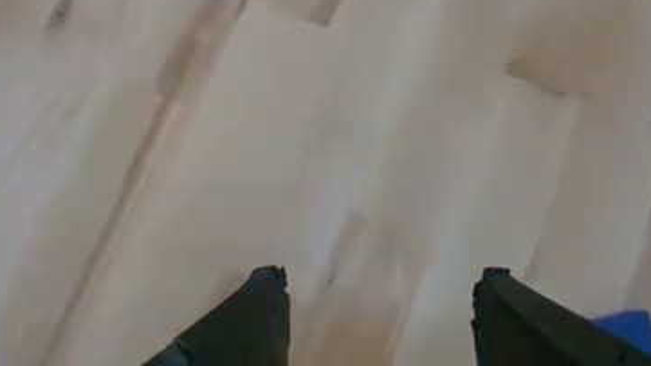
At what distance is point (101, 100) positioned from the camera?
0.930ft

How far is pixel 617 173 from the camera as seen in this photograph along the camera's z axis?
27.7cm

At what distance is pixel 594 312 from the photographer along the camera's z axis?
10.34 inches

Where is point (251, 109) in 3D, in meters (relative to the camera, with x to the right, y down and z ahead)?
(-0.036, -0.036, 0.283)

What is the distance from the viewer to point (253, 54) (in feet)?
0.949

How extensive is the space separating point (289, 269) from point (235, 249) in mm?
26

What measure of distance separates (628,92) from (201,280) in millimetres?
225

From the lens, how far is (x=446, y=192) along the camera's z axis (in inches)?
10.81

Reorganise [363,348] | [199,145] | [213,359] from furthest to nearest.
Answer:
[199,145], [363,348], [213,359]

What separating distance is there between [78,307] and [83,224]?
38 mm

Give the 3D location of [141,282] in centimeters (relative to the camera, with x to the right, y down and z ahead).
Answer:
(-8.4, 4.5, 26.5)

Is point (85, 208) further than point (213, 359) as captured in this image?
Yes

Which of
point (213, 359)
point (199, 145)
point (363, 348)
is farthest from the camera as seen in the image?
point (199, 145)

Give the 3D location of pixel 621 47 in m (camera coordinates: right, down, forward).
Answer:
(0.148, -0.068, 0.291)

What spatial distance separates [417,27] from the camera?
293mm

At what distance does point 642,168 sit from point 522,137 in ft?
0.195

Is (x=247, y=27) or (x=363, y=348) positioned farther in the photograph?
(x=247, y=27)

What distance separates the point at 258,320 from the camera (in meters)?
0.081

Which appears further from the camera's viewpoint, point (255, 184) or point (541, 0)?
point (541, 0)

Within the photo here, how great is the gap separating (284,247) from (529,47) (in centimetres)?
15.6

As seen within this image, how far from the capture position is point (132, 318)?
0.261 m

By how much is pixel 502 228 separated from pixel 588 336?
0.201 m

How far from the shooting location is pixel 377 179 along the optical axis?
0.905 ft
